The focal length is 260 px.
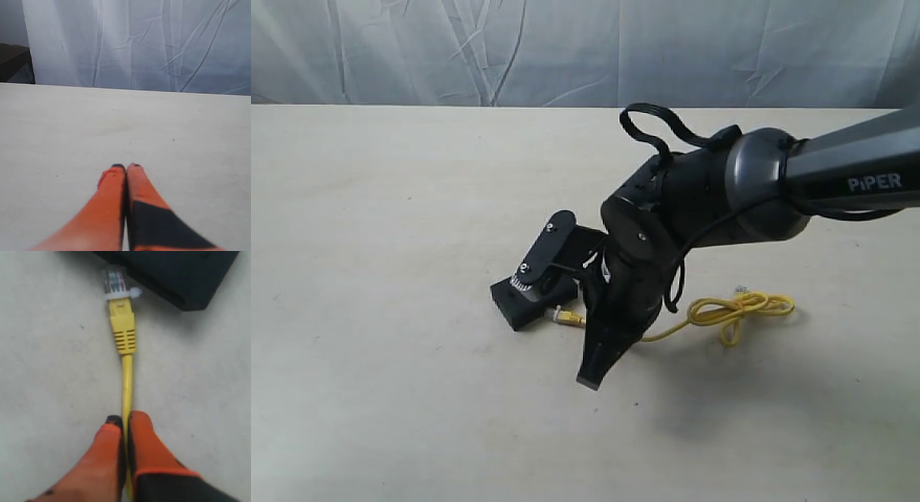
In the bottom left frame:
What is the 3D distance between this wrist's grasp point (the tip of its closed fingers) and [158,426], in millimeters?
29

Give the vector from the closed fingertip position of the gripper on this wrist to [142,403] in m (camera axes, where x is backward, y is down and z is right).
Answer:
(-0.019, -0.014, 0.009)

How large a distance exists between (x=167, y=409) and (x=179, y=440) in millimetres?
21

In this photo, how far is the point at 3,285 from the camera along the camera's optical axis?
0.116 m

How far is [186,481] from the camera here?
0.222 ft

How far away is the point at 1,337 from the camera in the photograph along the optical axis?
12.1 cm

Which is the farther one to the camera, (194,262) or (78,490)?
(194,262)

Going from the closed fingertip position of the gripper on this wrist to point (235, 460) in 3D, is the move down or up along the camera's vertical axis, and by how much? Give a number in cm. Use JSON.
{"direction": "down", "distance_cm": 2.2}

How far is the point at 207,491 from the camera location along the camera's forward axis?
0.204 feet

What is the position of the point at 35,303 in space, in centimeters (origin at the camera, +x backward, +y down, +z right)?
(-12.0, -3.4, -4.2)

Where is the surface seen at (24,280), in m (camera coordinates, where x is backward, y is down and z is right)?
(-0.118, -0.044, -0.046)

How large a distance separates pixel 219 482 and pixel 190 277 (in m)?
0.121

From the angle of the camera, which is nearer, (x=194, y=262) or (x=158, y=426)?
(x=194, y=262)

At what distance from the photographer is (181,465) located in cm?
7.7

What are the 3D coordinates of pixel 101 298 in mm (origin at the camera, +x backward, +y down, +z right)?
(-125, -38, -12)

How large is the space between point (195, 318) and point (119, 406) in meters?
0.062

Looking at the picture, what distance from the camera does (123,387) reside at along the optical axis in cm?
12.4

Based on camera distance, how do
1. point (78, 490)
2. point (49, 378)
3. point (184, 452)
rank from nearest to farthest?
1. point (78, 490)
2. point (49, 378)
3. point (184, 452)

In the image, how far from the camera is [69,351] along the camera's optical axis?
0.418 feet

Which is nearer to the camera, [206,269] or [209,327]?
[206,269]

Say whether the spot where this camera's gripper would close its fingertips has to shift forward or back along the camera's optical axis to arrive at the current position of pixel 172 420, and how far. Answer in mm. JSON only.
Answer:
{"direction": "forward", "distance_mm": 24}

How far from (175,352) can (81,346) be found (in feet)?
0.164

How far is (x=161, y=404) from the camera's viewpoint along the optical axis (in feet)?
0.468

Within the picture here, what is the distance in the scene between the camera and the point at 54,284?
120 mm

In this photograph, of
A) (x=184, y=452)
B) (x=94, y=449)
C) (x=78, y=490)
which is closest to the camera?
(x=78, y=490)

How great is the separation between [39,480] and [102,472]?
79 millimetres
